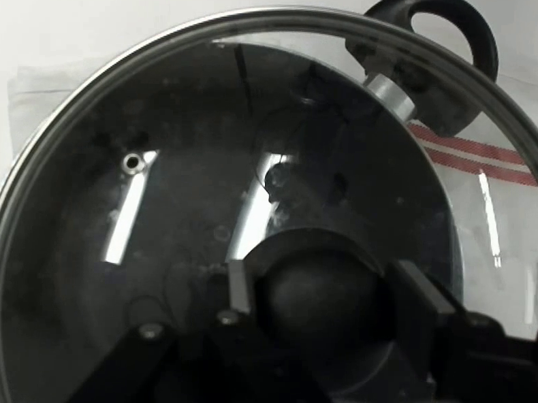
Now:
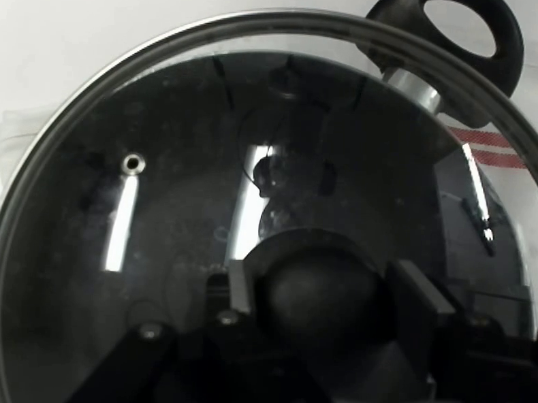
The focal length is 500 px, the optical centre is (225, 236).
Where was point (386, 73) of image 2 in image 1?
[363, 79]
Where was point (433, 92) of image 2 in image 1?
[408, 99]
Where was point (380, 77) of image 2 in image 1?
[357, 82]
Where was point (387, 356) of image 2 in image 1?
moved
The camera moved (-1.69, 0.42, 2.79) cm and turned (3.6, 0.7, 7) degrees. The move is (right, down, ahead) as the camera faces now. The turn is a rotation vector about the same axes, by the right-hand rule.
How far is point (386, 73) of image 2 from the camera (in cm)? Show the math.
Match in image 1: (363, 79)
Lens distortion: small
Corrected for the turn = (363, 79) rotated by (-3.6, -0.7, -7) degrees = (336, 98)
Shift in x = 336 − 386 = -50 px
Pixels from centre = 336 − 225 = 111 px
Depth = (focal length × move right − pixels from centre × move ahead) ÷ shift = (500 × (-1.69) − 111 × 2.79) ÷ (-50) = (-845 − 309.69) ÷ (-50) = -1154.69 ÷ (-50) = 23.1 cm
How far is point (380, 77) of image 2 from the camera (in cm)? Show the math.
Match in image 1: (357, 82)
Lens distortion: small
Corrected for the turn = (357, 82) rotated by (-3.6, -0.7, -7) degrees = (331, 102)
Shift in x = 331 − 380 = -49 px
Pixels from centre = 331 − 225 = 106 px
Depth = (focal length × move right − pixels from centre × move ahead) ÷ shift = (500 × (-1.69) − 106 × 2.79) ÷ (-49) = (-845 − 295.74) ÷ (-49) = -1140.74 ÷ (-49) = 23.3 cm
